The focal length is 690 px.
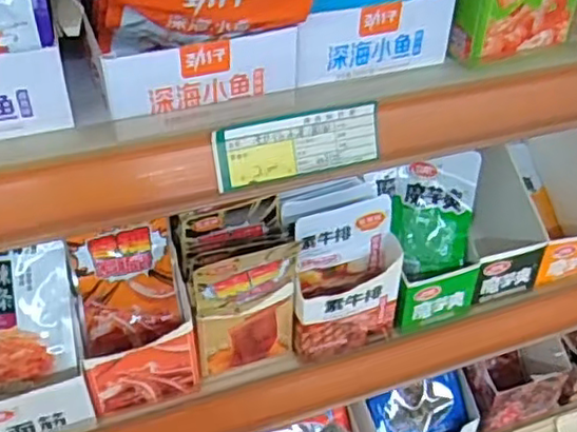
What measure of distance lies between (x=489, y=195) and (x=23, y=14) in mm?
468

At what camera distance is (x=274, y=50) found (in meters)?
0.392

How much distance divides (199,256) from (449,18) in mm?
233

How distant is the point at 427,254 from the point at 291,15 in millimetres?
298

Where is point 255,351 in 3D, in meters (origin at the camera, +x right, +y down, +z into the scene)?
(-0.027, 0.111, 0.567)

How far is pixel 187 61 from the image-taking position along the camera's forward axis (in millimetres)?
372

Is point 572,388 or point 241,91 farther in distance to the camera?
point 572,388

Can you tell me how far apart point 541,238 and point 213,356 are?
12.16 inches

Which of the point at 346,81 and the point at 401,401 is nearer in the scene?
the point at 346,81

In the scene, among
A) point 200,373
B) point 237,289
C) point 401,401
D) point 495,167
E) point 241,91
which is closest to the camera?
point 241,91

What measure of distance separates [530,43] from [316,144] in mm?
169

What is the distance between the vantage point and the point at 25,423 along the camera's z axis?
0.498m

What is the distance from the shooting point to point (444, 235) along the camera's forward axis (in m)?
0.600

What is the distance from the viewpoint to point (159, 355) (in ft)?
1.675

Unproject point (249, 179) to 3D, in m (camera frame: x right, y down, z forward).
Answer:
(-0.023, -0.022, 0.411)

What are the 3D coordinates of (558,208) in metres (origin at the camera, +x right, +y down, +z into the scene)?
(0.275, -0.008, 0.705)

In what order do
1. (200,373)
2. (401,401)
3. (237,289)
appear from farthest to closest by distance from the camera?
1. (401,401)
2. (200,373)
3. (237,289)

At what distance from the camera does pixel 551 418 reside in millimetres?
844

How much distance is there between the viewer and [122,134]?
1.276ft

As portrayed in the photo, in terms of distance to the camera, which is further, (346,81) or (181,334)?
(181,334)

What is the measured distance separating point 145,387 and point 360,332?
0.593 ft

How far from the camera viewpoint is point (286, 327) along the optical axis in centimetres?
56.7

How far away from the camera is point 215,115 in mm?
397
